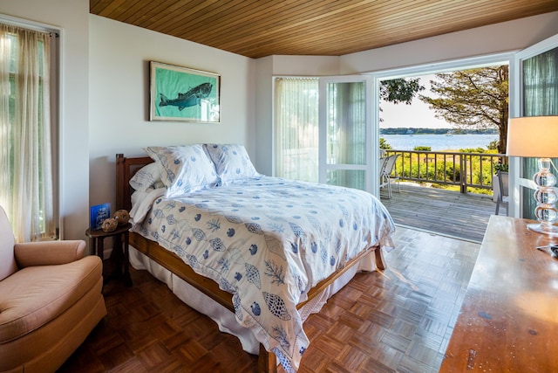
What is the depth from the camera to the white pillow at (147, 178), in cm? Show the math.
Edges: (130, 185), (161, 169)
True span across the line of sight ≈ 34.3 cm
Span in the image = √((161 - 130)² + (185 - 169)²) = 35 px
Focal length ≈ 290 px
Depth = focal length · true span / span in the image = 290 · 34.3 / 35 = 284.2 cm
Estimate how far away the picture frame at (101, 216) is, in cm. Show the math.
Edges: (100, 204), (100, 229)
True span across the line of sight ≈ 21.4 cm
Span in the image = 229 - 204 = 25 px
Depth = focal length · true span / span in the image = 290 · 21.4 / 25 = 248.2 cm
